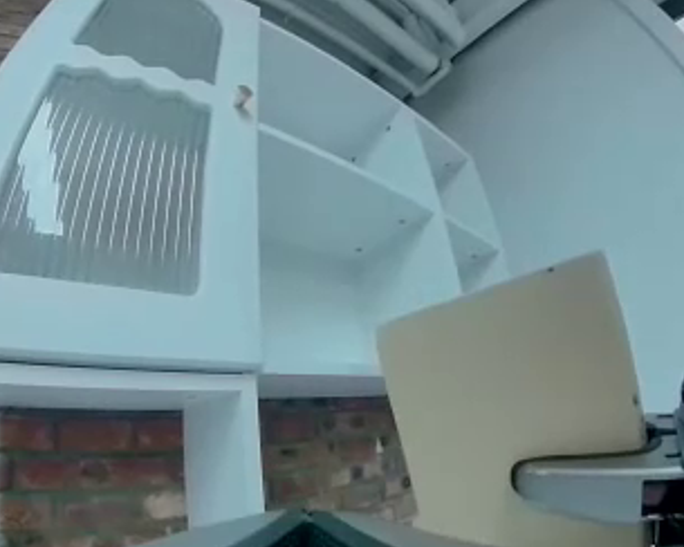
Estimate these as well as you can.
Work out how much farther the spot at pixel (214, 50) lies from the camera than the spot at pixel (577, 409) does.
[1] 27.3cm
[2] 12.9cm
=> 1
How far away from the viewer does the spot at pixel (43, 527) sit?
[1] 54.5cm
[2] 103.5cm
[3] 28.6cm
[4] 15.1cm
=> 3
What's the camera's distance to the spot at pixel (50, 84)?
[1] 15.7cm
[2] 26.2cm
[3] 43.7cm
=> 2
Does the spot at pixel (501, 113) or the spot at pixel (465, 415) sit farther from the camera?
[1] the spot at pixel (465, 415)
[2] the spot at pixel (501, 113)
=> 2
From the camera, how far is the spot at pixel (483, 160)?
[1] 411.1cm
[2] 131.1cm
[3] 727.9cm
[4] 232.2cm
=> 2
What's the straight distance from the spot at pixel (577, 409) over to the spot at pixel (50, 84)?
[1] 51.3cm
[2] 159.0cm
[3] 90.3cm
[4] 29.1cm
=> 1
